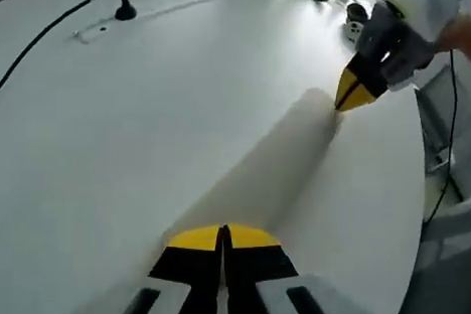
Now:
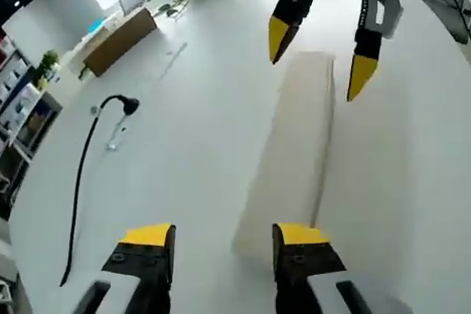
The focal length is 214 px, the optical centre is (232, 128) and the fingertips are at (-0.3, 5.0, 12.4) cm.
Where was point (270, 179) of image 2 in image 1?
[241, 186]
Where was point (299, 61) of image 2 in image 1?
[316, 94]
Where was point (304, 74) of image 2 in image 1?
[315, 107]
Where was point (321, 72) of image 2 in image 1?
[326, 112]
